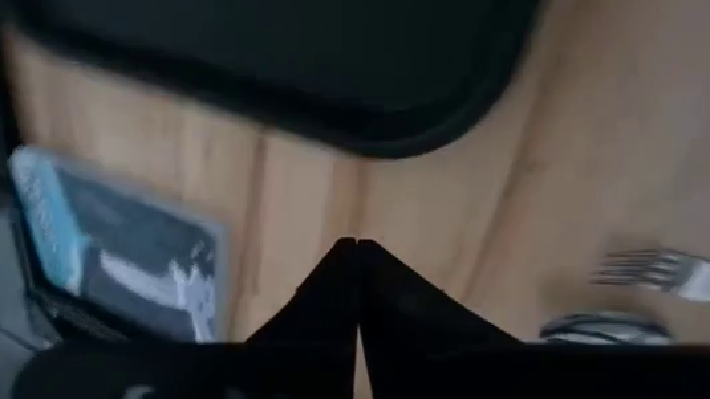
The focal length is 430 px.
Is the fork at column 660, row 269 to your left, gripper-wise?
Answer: no
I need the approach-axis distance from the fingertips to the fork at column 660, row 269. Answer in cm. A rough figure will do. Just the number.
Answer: 8
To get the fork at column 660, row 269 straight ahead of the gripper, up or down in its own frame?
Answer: down
